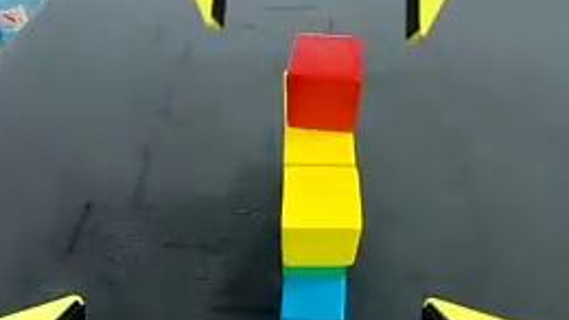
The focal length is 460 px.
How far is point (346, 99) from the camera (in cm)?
18.8
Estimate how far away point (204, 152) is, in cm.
32.2
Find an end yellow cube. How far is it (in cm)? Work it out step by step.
Position in the image: (320, 193)
Endpoints: (321, 167), (321, 266)
Span in the image = 266 - 167 = 99 px
Physical span: about 4.0 cm
Depth = focal length * physical span / span in the image = 460 * 4.0 / 99 = 18.6 cm
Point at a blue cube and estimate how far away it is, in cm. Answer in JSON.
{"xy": [314, 292], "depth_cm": 21.0}
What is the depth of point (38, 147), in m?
0.34
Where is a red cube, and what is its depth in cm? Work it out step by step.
Position in the image: (324, 66)
Endpoints: (321, 130), (327, 36)
Span in the image = sqrt((327 - 321)^2 + (130 - 36)^2) = 94 px
Physical span: about 4.2 cm
Depth = focal length * physical span / span in the image = 460 * 4.2 / 94 = 20.6 cm
